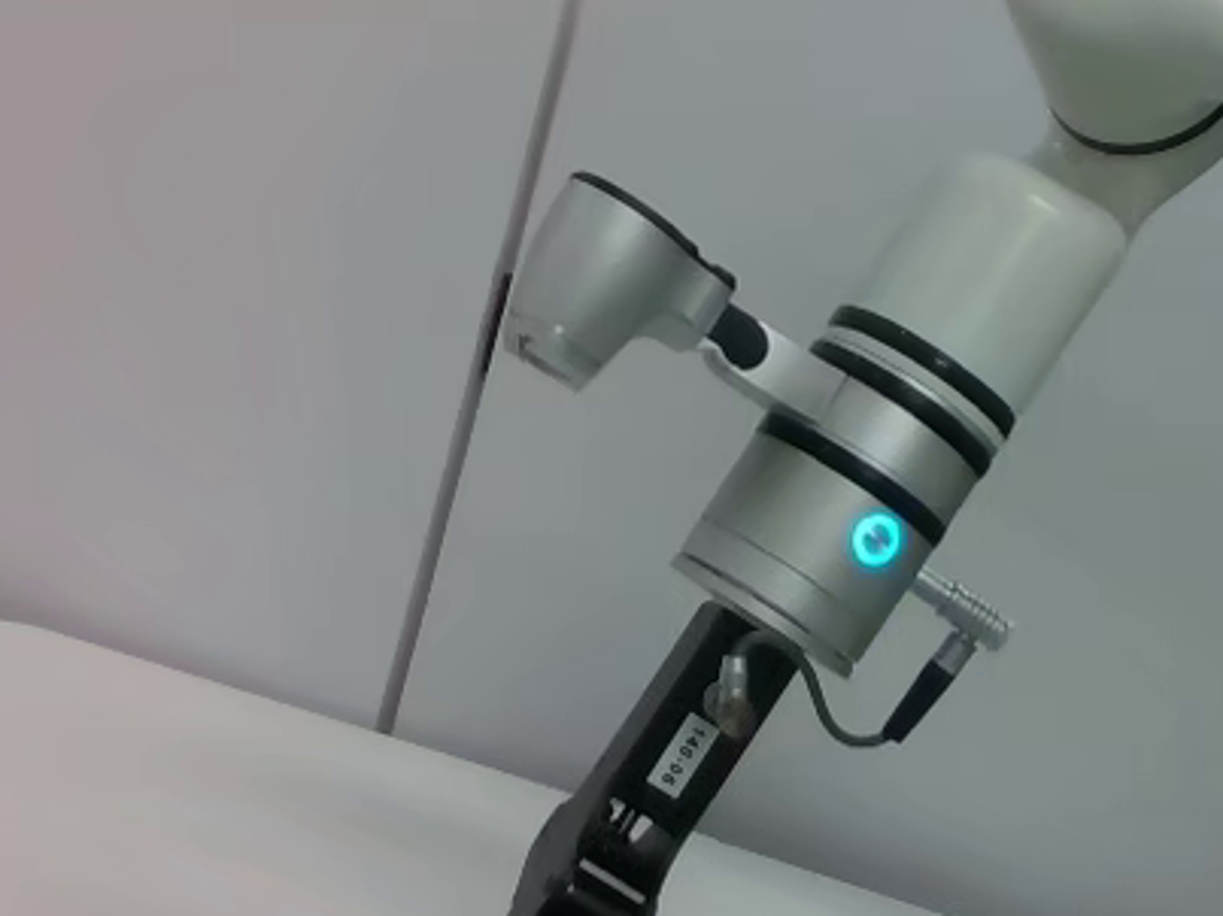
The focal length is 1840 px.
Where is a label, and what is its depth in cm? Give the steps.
Location: (690, 744)
Opposite edges: (660, 791), (706, 724)
Apparent size = √((706 - 660)² + (791 - 724)²) = 81 px
Physical size ≈ 2.1 cm
Distance = focal length × physical size / apparent size = 1840 × 2.1 / 81 = 47.7 cm
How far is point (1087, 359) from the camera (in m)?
0.746
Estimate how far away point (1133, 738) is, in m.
0.773
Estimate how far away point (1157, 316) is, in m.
0.742
